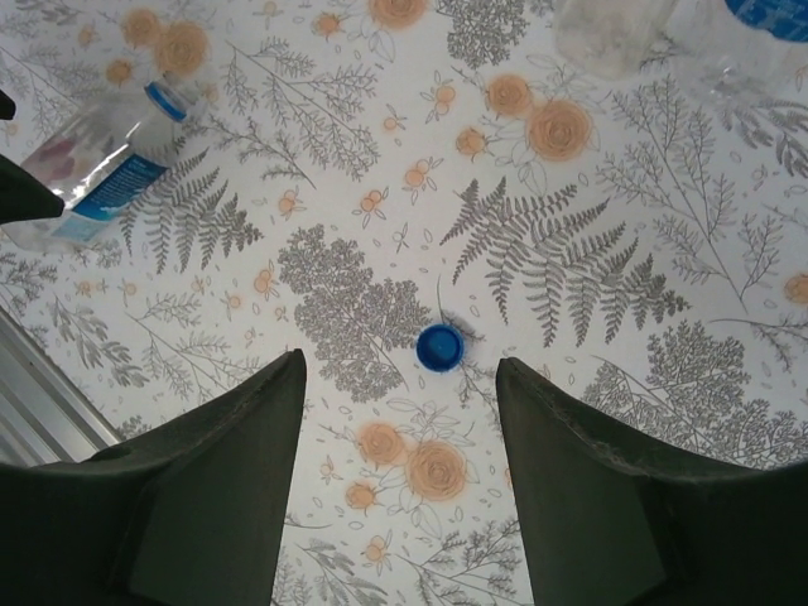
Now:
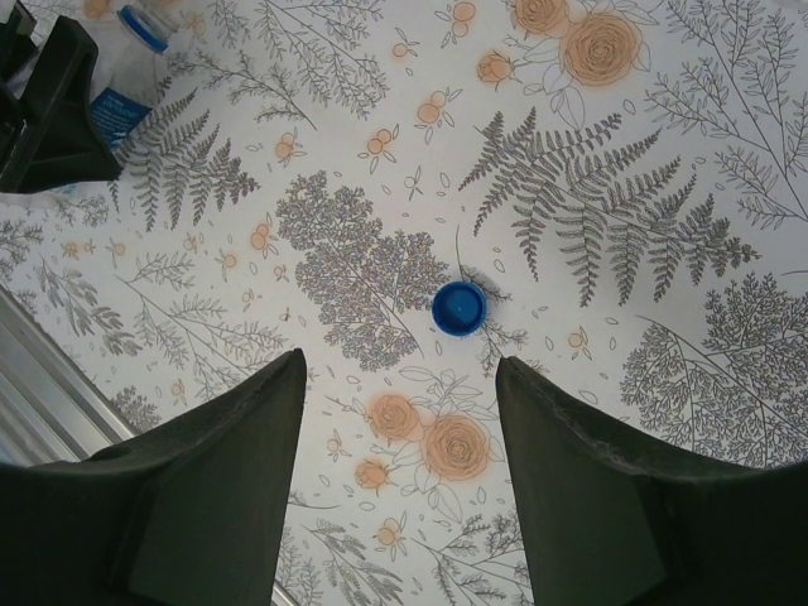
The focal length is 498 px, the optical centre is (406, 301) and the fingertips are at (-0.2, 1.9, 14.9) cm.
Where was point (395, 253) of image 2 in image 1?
[384, 298]
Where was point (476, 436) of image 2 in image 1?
[454, 460]
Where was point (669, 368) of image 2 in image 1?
[619, 400]
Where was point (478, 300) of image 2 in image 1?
[456, 340]
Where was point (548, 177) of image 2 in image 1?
[516, 236]
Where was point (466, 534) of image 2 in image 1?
[445, 549]
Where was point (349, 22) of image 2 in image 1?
[346, 97]
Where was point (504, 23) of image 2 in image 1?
[479, 105]
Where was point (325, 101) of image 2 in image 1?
[323, 164]
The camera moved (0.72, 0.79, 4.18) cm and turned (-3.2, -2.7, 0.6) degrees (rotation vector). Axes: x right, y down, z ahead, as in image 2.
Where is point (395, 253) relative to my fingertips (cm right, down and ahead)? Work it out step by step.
Same point in image 1: (384, 298)
Lens distortion: small
Without the rotation = (384, 298) rotated by (3.2, 2.7, -0.6) degrees = (407, 270)
Disparity in y = 270 - 253 = 17 px
Pixels from centre = 270 - 301 = -31 px
Depth = (focal length * move down - pixels from centre * move ahead) / disparity = (498 * 0.79 - (-31) * 4.18) / 17 = (393.42 - (-129.58)) / 17 = 523 / 17 = 30.8 cm
Right of the camera = (x - centre x) * depth / focal length = (395 - 406) * 30.8 / 498 = -0.7 cm
Down from the camera = (y - centre y) * depth / focal length = (253 - 301) * 30.8 / 498 = -3.0 cm
From the fingertips = (right, down, depth) - fingertips = (-0.7, -3.0, 30.8) - (-0.2, 1.9, 14.9) = (-0.5, -4.9, 15.9) cm
Is that point where the fingertips would close? no
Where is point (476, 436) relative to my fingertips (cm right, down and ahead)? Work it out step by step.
Same point in image 1: (454, 460)
Lens distortion: small
Without the rotation = (454, 460) rotated by (3.2, 2.7, -0.6) degrees = (478, 430)
Disparity in y = 430 - 436 = -6 px, too small to triangulate
Depth by eye: about 28.9 cm
Right of the camera = (x - centre x) * depth / focal length = (476 - 406) * 28.9 / 498 = 4.1 cm
Down from the camera = (y - centre y) * depth / focal length = (436 - 301) * 28.9 / 498 = 7.8 cm
From the fingertips = (right, down, depth) - fingertips = (4.1, 7.8, 28.9) - (-0.2, 1.9, 14.9) = (4.3, 5.9, 14.0) cm
Is that point where the fingertips would close? no
